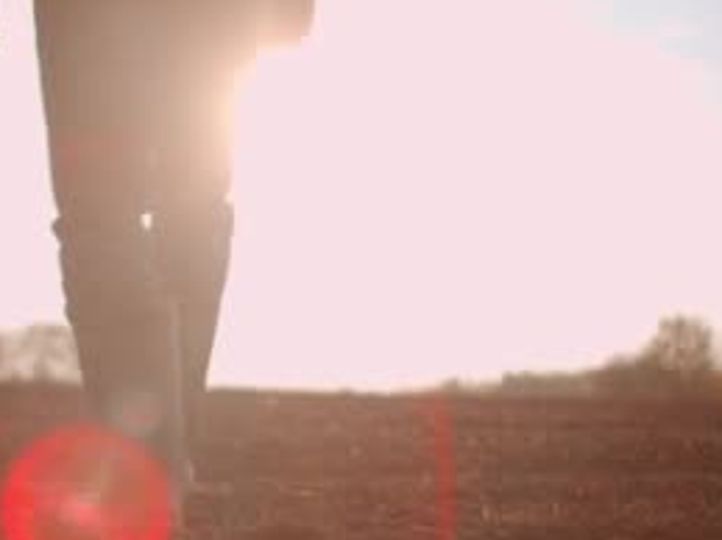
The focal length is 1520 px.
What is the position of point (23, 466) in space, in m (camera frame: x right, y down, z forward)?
(-1.13, 0.66, 5.01)

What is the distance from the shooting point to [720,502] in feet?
15.0

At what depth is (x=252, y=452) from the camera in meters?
6.67

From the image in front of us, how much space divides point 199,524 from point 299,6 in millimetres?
1275

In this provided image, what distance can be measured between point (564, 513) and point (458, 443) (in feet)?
10.3

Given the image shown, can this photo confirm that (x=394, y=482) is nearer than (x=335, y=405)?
Yes

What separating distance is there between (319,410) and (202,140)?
5.72 meters

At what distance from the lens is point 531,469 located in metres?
6.30

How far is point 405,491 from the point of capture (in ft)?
15.2

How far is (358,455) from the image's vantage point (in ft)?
21.6

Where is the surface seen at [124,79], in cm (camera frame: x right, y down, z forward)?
(-51, -41, 325)

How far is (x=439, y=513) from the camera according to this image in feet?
13.0

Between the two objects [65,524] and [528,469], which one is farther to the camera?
[528,469]

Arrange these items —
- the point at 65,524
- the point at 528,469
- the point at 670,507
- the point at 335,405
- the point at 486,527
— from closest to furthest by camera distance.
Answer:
the point at 65,524
the point at 486,527
the point at 670,507
the point at 528,469
the point at 335,405

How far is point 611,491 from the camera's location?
206 inches

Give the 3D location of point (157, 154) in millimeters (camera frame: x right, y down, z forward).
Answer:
(-454, -259, 3370)

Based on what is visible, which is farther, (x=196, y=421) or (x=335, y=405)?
(x=335, y=405)

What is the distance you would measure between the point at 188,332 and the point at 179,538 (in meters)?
0.55

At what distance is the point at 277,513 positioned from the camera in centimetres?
383

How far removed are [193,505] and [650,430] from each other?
5124mm

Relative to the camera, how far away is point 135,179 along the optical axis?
10.8ft

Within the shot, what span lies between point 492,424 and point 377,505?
4622 millimetres

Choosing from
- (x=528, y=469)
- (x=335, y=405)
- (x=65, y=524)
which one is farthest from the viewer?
(x=335, y=405)
